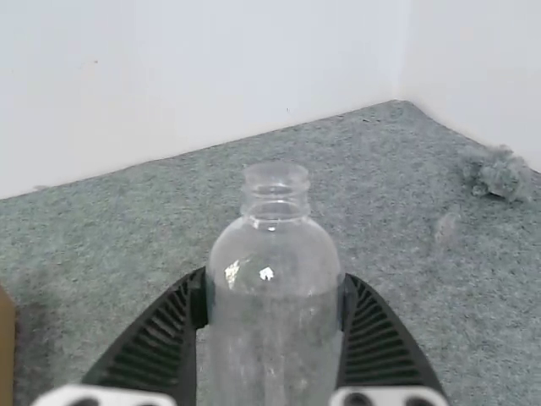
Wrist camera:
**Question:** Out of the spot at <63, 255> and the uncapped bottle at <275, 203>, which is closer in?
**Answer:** The uncapped bottle at <275, 203>.

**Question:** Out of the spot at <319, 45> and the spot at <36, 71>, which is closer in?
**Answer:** The spot at <36, 71>.

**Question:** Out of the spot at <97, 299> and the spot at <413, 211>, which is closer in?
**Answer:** The spot at <97, 299>.

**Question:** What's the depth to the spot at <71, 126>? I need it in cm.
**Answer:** 39.8 cm.

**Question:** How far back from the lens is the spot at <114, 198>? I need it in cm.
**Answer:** 39.8 cm.

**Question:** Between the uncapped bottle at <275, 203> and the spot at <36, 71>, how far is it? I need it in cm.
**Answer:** 35.1 cm.

